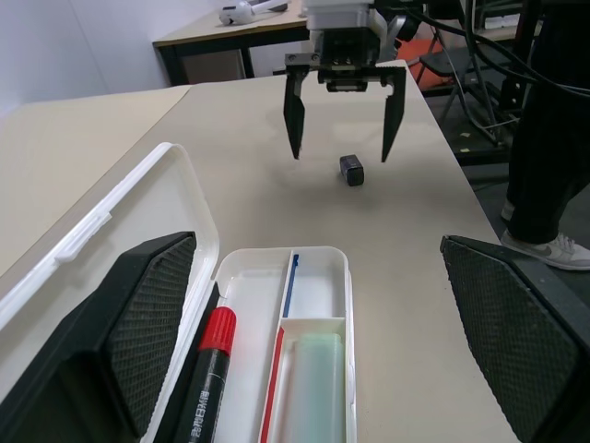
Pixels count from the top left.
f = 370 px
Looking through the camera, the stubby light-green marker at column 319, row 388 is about 16.8 centimeters away.
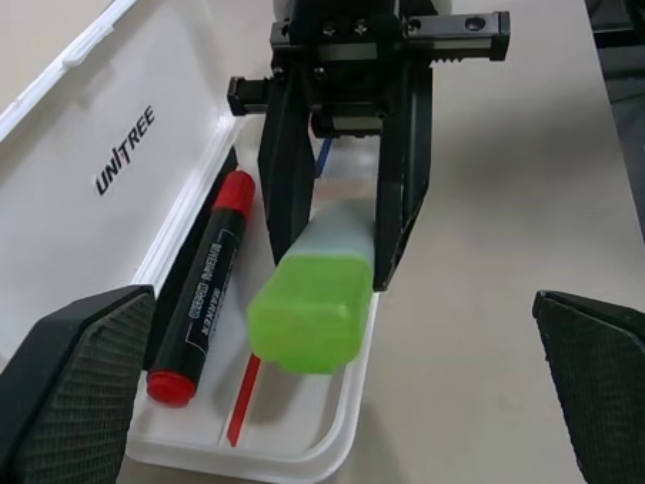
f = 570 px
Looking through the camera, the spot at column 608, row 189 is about 24.4 centimeters away.
